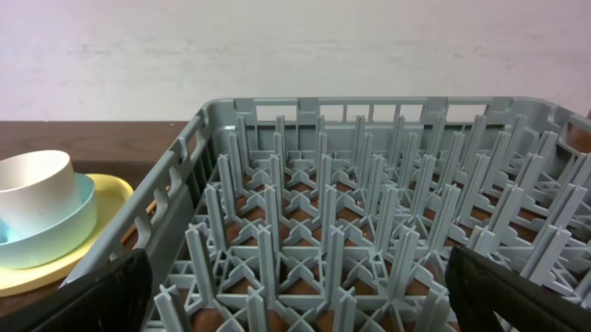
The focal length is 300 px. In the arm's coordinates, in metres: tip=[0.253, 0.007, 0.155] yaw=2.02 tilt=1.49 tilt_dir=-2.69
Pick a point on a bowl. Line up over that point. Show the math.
Bowl: pixel (28, 252)
Spot straight below the gripper: below the image
Error right in the image ≈ -0.254 m
Error up in the image ≈ 0.135 m
Image right, in the arm's axes = (cos(yaw), sin(yaw)) = (cos(2.02), sin(2.02)) = (-0.434, 0.901)
Image up, in the arm's axes = (-sin(yaw), cos(yaw)) = (-0.901, -0.434)
Move = error right · image right + error up · image up = -0.254 · (-0.434, 0.901) + 0.135 · (-0.901, -0.434) = (-0.011, -0.287) m
New position = tip + move = (0.253, 0.007) + (-0.011, -0.287) = (0.242, -0.280) m
Length of the move = √((-0.011)² + (-0.287)²) = 0.287 m
Already lined up (within 0.02 m)? 0.287 ≥ 0.02, so no
